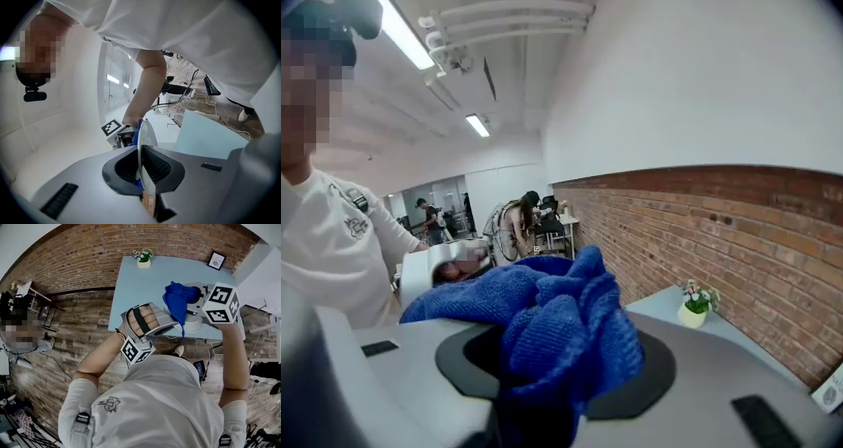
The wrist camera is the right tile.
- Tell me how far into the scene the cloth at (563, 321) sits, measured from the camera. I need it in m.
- 0.067 m
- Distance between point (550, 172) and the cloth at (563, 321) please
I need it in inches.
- 152.3 in
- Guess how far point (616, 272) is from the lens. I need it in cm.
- 152.4 cm
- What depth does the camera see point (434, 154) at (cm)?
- 370.6 cm
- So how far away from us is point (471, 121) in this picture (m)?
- 2.411 m
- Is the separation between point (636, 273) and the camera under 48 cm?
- No
